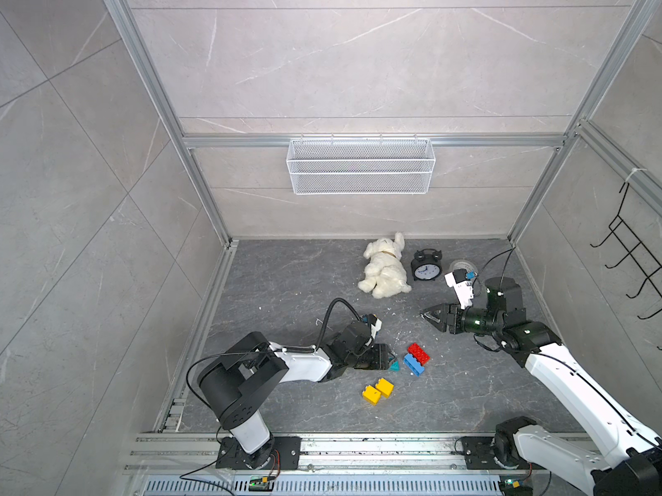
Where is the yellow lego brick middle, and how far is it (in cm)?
(386, 388), 83.1 cm
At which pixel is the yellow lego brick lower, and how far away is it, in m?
(372, 395), 0.818 m
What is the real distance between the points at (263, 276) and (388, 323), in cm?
48.9
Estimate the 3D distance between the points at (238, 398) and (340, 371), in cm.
28.3
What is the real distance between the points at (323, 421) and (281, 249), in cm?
65.5
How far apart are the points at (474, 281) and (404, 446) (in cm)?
45.6
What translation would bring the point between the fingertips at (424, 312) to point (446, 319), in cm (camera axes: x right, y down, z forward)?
2.8, 0.3, -8.8
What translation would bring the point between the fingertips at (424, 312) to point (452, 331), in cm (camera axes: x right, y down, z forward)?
3.8, 2.7, -9.9
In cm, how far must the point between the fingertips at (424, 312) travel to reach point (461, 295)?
11.0
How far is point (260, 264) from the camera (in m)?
1.149
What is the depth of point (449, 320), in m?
0.687
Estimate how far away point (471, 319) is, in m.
0.666
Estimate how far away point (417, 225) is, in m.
1.226
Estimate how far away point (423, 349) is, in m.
0.929
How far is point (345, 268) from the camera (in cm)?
113.4
